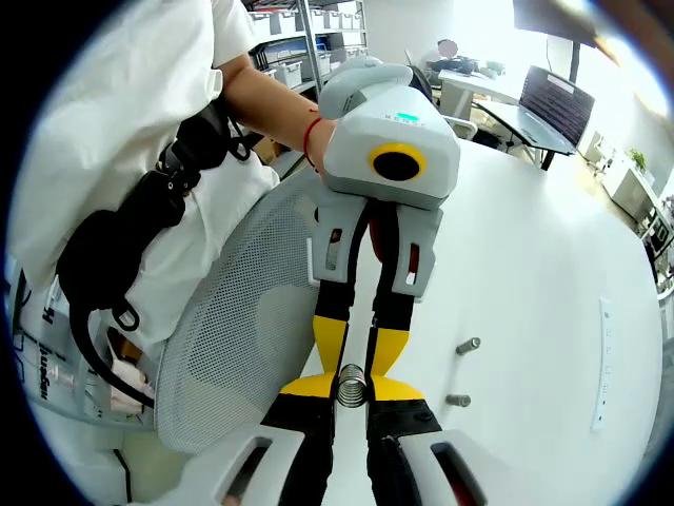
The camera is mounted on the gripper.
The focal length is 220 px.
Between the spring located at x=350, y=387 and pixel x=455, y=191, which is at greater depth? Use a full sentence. Comparing pixel x=455, y=191 and the spring located at x=350, y=387, the more distant object is pixel x=455, y=191.
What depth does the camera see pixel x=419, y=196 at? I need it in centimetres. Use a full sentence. Pixel x=419, y=196 appears at a camera distance of 12.3 cm.
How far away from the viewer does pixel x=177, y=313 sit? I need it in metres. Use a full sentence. The camera sees pixel x=177, y=313 at a depth of 0.182 m.
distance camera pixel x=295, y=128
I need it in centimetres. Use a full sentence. In this image, the depth of pixel x=295, y=128 is roughly 18.7 cm.
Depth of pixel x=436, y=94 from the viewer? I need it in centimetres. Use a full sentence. Along the camera's viewing axis, pixel x=436, y=94 is 246.6 cm out.
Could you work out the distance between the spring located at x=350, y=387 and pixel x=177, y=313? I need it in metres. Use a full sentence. The spring located at x=350, y=387 and pixel x=177, y=313 sit about 0.198 m from each other.
